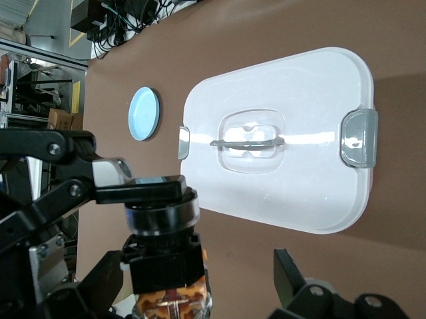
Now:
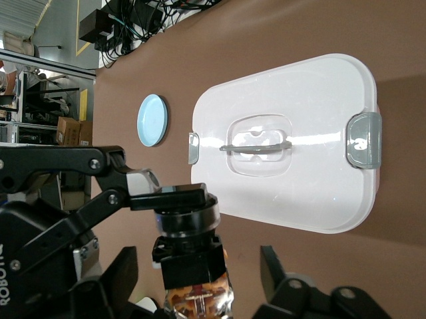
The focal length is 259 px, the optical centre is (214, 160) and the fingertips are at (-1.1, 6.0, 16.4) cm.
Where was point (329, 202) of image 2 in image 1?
[321, 201]
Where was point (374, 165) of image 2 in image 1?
[368, 164]
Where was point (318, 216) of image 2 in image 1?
[309, 216]
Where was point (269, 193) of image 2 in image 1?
[260, 191]
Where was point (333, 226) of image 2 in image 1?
[325, 227]
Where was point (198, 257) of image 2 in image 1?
[172, 258]
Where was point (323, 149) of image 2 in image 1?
[317, 147]
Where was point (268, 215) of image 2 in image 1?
[258, 214]
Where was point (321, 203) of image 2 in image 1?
[313, 202]
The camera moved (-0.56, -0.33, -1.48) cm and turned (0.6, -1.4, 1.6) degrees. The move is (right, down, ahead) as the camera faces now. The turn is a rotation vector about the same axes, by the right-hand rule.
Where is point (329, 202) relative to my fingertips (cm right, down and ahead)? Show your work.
Same point in image 1: (321, 201)
Lens distortion: small
Without the rotation = (321, 201) rotated by (-0.6, 1.4, -1.6) degrees = (330, 201)
Disparity in x = 330 - 329 = 1 px, too small to triangulate
Depth ~ 32.6 cm
Right of the camera = (x - centre x) * depth / focal length = (329 - 214) * 32.6 / 259 = 14.5 cm
Down from the camera = (y - centre y) * depth / focal length = (202 - 160) * 32.6 / 259 = 5.3 cm
From the fingertips = (right, down, depth) - fingertips = (14.5, 5.3, 32.6) - (-1.1, 6.0, 16.4) = (15.6, -0.7, 16.2) cm
Would the fingertips close on that exact spot? no
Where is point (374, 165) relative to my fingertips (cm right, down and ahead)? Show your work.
Same point in image 1: (368, 164)
Lens distortion: small
Without the rotation = (368, 164) rotated by (-0.6, 1.4, -1.6) degrees = (377, 162)
Disparity in x = 377 - 374 = 3 px, too small to triangulate
Depth ~ 29.4 cm
Right of the camera ~ 18.4 cm
Down from the camera ~ 0.6 cm
From the fingertips = (right, down, depth) - fingertips = (18.4, 0.6, 29.4) - (-1.1, 6.0, 16.4) = (19.5, -5.4, 13.0) cm
Would the fingertips close on that exact spot? no
